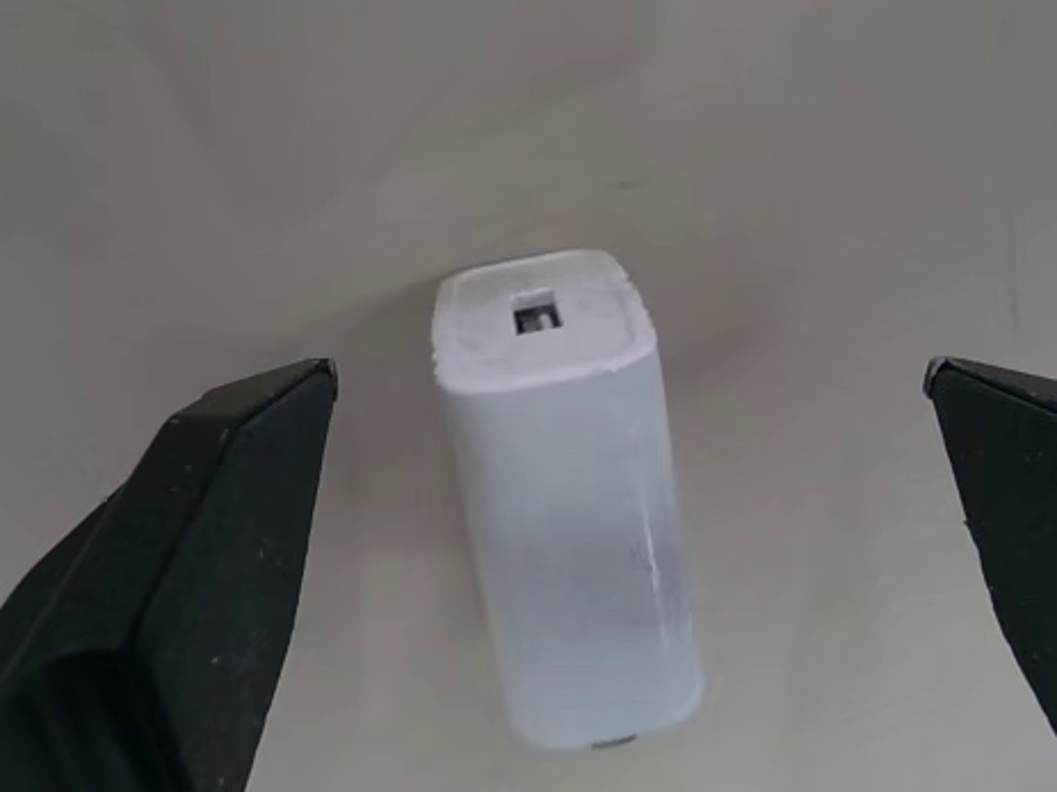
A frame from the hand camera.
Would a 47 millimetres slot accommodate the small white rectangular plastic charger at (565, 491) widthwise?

yep

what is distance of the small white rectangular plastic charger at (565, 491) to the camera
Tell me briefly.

The camera is separated from the small white rectangular plastic charger at (565, 491) by 9.1 centimetres.

